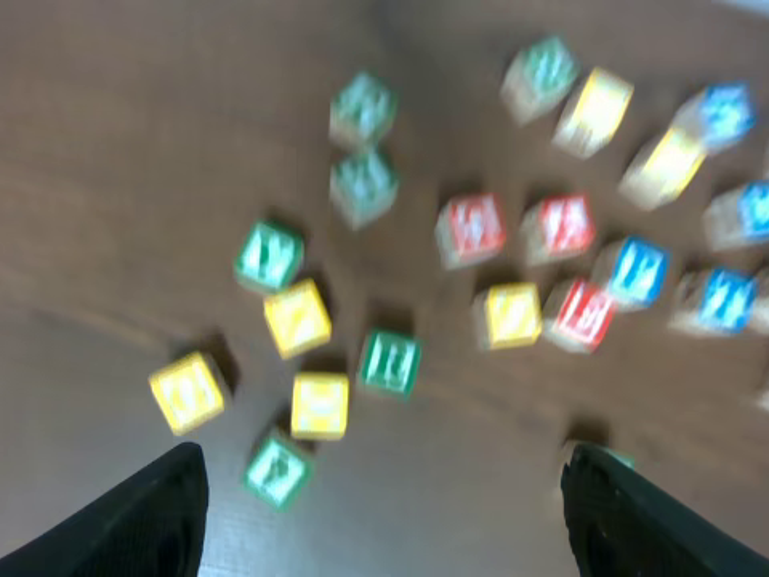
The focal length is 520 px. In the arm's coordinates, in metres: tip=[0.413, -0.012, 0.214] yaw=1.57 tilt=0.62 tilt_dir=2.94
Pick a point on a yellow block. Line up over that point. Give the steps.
Yellow block: pixel (322, 387)
Spot straight below the gripper: (327, 403)
Offset right in the picture ≈ -0.003 m
Offset up in the picture ≈ 0.009 m
Picture right, in the arm's axes = (cos(yaw), sin(yaw)) = (cos(1.57), sin(1.57)) = (0.001, 1.000)
Picture up, in the arm's axes = (-sin(yaw), cos(yaw)) = (-1.000, 0.001)
Move = offset right · picture right + offset up · picture up = -0.003 · (0.001, 1.000) + 0.009 · (-1.000, 0.001) = (-0.009, -0.003) m
New position = tip + move = (0.413, -0.012) + (-0.009, -0.003) = (0.404, -0.015) m
Length of the move = √((-0.009)² + (-0.003)²) = 0.009 m
Lined up to begin with (within 0.02 m)? 0.009 < 0.02, so yes
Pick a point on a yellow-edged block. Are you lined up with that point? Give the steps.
Yellow-edged block: pixel (511, 305)
Spot straight below the gripper: (327, 403)
Offset right in the picture ≈ 0.106 m
Offset up in the picture ≈ 0.056 m
Picture right, in the arm's axes = (cos(yaw), sin(yaw)) = (cos(1.57), sin(1.57)) = (0.001, 1.000)
Picture up, in the arm's axes = (-sin(yaw), cos(yaw)) = (-1.000, 0.001)
Move = offset right · picture right + offset up · picture up = 0.106 · (0.001, 1.000) + 0.056 · (-1.000, 0.001) = (-0.056, 0.106) m
New position = tip + move = (0.413, -0.012) + (-0.056, 0.106) = (0.357, 0.094) m
Length of the move = √((-0.056)² + 0.106²) = 0.120 m
Lined up (within 0.02 m)? 0.120 ≥ 0.02, so no
